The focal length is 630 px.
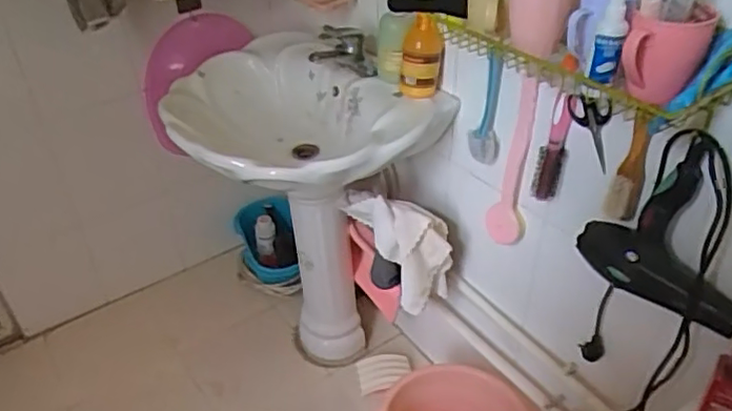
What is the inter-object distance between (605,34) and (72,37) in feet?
3.53

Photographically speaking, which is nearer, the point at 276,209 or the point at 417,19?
the point at 417,19

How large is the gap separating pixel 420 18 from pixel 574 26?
323 mm

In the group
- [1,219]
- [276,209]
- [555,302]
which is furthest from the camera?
[276,209]

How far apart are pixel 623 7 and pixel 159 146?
47.57 inches

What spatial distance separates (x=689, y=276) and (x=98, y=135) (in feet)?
4.21

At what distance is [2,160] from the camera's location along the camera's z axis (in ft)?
4.91

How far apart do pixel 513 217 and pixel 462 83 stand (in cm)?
27.2

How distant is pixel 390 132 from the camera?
1.16m

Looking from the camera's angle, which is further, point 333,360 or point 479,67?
point 333,360

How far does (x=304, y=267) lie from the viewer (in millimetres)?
1499

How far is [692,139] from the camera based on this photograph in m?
0.85

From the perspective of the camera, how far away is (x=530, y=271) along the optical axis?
1274 millimetres

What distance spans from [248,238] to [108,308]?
0.46 m

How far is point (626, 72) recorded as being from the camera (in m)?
0.79

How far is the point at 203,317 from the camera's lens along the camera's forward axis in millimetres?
1856

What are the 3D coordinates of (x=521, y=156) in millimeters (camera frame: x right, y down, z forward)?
(277, -89, 1149)

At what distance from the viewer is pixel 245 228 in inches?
74.52

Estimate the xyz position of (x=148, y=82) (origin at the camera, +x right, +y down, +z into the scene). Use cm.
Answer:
(-53.9, -30.6, 154.4)

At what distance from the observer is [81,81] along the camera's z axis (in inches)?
55.38

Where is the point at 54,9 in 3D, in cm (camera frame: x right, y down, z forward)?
(-64.2, -40.3, 126.7)

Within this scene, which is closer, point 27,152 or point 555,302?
point 555,302

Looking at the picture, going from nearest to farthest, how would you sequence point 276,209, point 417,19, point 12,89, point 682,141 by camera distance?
point 682,141 < point 417,19 < point 12,89 < point 276,209
